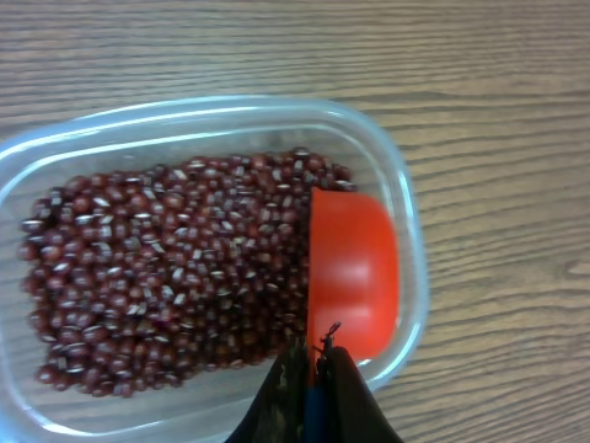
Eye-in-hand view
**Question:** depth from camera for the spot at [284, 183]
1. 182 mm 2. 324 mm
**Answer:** 1

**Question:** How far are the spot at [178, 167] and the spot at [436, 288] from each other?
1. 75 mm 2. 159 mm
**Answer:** 2

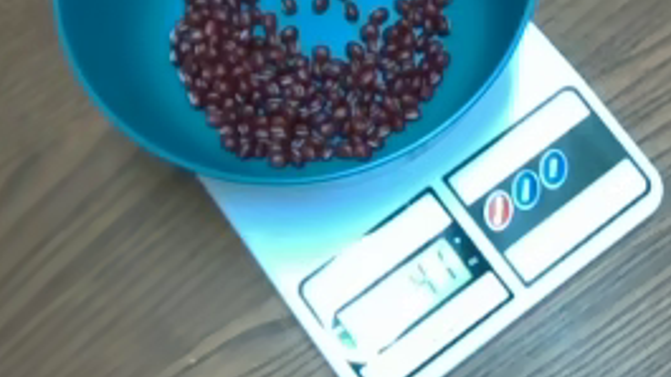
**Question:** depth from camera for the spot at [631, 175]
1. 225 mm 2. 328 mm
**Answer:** 2

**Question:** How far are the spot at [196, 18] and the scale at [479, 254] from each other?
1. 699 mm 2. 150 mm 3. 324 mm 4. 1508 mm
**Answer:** 2

